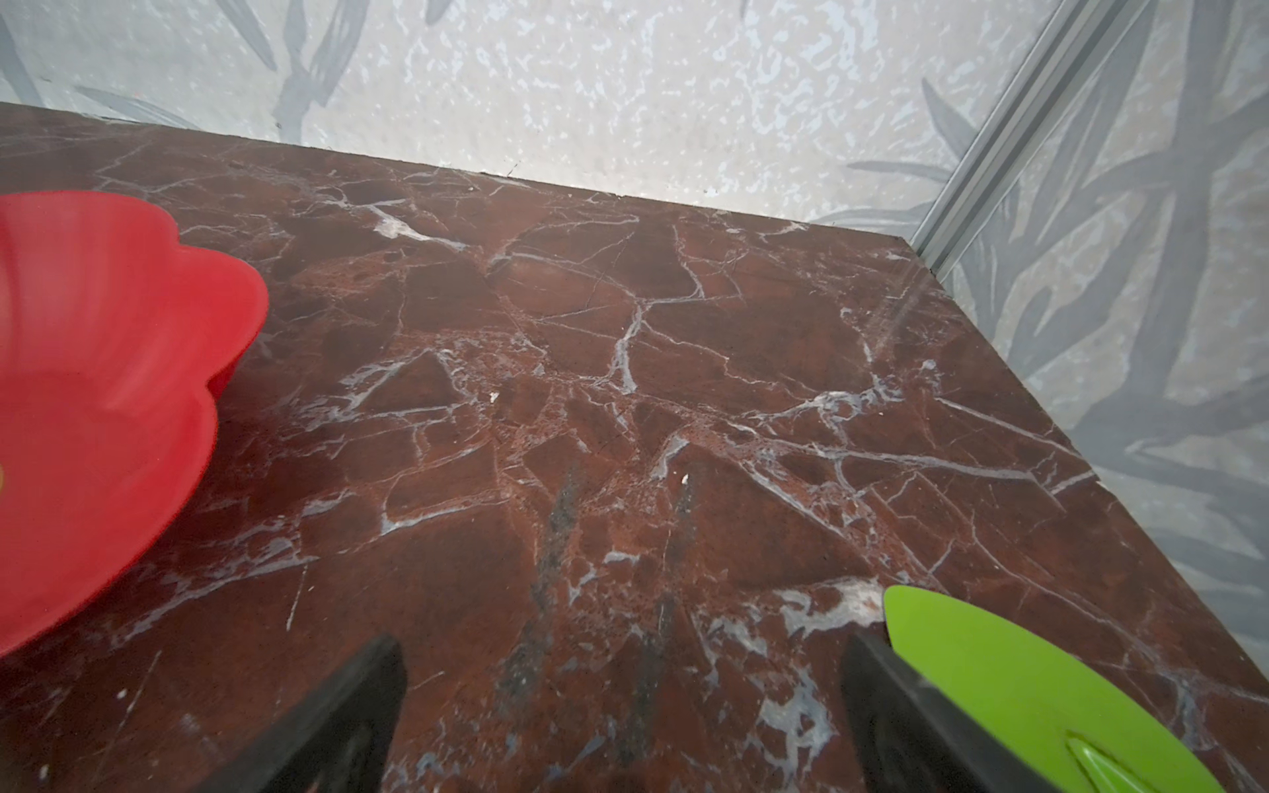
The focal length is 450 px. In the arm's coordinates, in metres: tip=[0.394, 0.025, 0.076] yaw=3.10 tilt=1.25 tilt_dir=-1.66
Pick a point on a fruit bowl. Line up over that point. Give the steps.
Fruit bowl: pixel (129, 315)
Spot straight below the gripper: (583, 730)
Offset right in the picture ≈ -0.208 m
Offset up in the picture ≈ 0.132 m
Picture right, in the arm's axes = (cos(yaw), sin(yaw)) = (cos(3.10), sin(3.10)) = (-0.999, 0.042)
Picture up, in the arm's axes = (-sin(yaw), cos(yaw)) = (-0.042, -0.999)
Move = offset right × picture right + offset up × picture up = -0.208 × (-0.999, 0.042) + 0.132 × (-0.042, -0.999) = (0.202, -0.141) m
Goal = tip + move = (0.394, 0.025) + (0.202, -0.141) = (0.596, -0.116) m
Length of the move = √(0.202² + (-0.141)²) = 0.246 m
Lined up already (within 0.02 m)? 0.246 ≥ 0.02, so no
